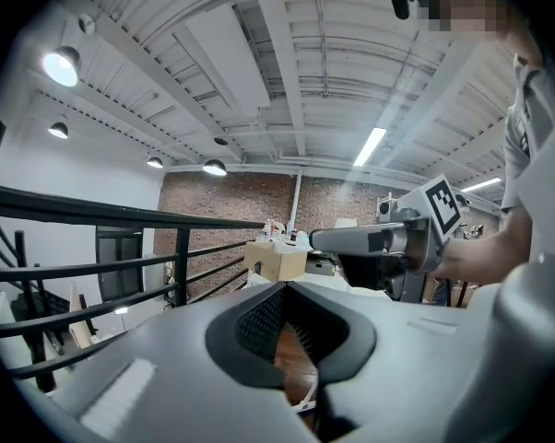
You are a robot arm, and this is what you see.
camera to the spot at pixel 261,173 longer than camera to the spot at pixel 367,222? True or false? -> True
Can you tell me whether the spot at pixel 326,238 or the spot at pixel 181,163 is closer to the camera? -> The spot at pixel 326,238
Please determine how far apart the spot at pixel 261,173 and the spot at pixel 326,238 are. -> 4.07 m
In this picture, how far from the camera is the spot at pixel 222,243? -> 4.07 m
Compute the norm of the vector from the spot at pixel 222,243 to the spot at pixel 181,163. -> 3.99 m
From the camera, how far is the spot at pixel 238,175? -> 4.10 m
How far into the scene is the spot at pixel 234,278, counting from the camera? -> 1.36 m
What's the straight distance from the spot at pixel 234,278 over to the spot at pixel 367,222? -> 3.33 m
